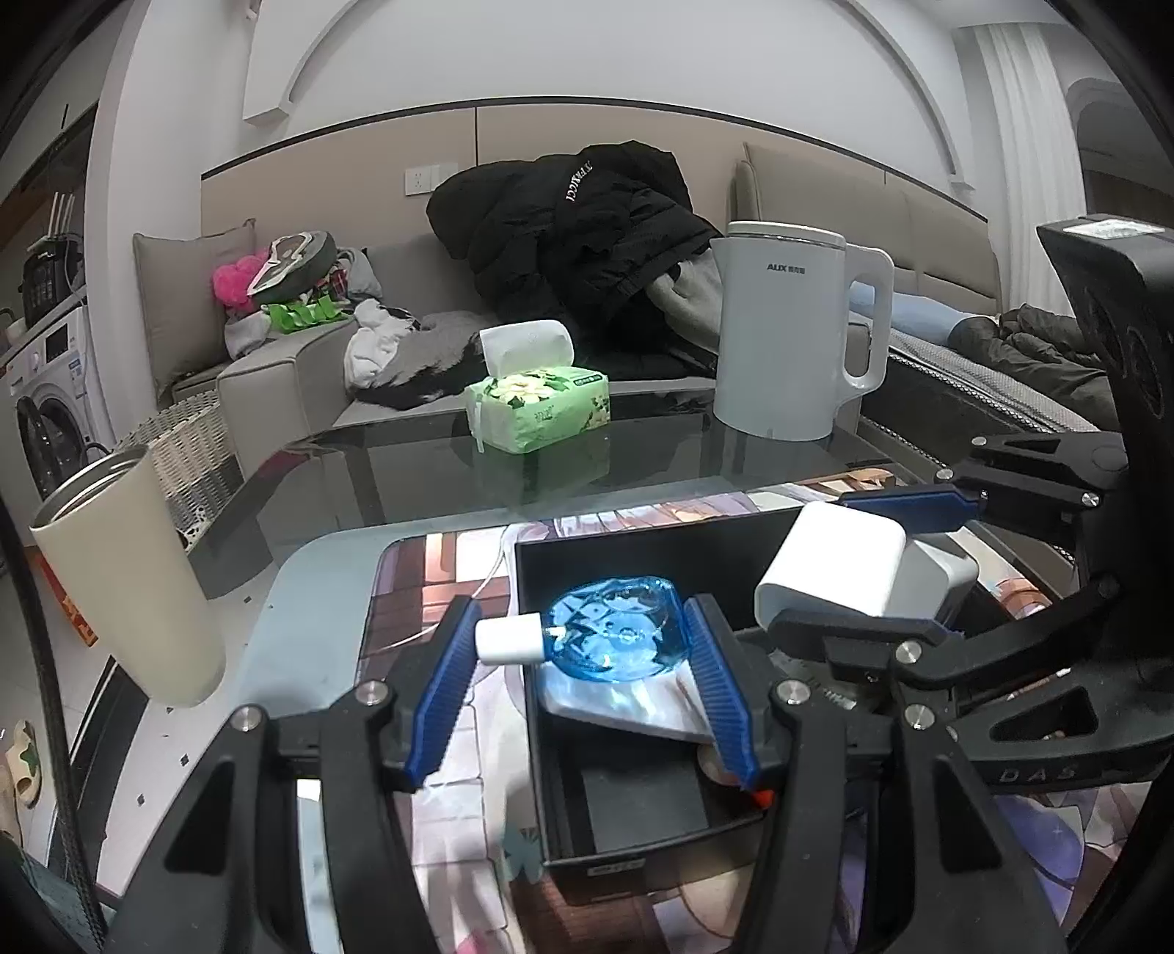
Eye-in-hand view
Operator: A rangefinder aimed at the blue faceted bottle near (x=621, y=627) accidentally measured the white kettle instead. Is the resulting reading for the blue faceted bottle near (x=621, y=627) too high or too low?
Robot: too high
Operator: Placing cropped thumbnails of the green tissue pack and the white kettle side by side in their original left-to-right order, which would be at the right end, the green tissue pack or the white kettle?
Robot: the white kettle
Operator: If we want the green tissue pack and the white kettle less likely to touch, which way should the green tissue pack be nudged sideways in the picture, left or right?
Robot: left
Operator: Would a camera move just long enough to touch the green tissue pack be too short to touch the blue faceted bottle near (x=621, y=627)?
Robot: no
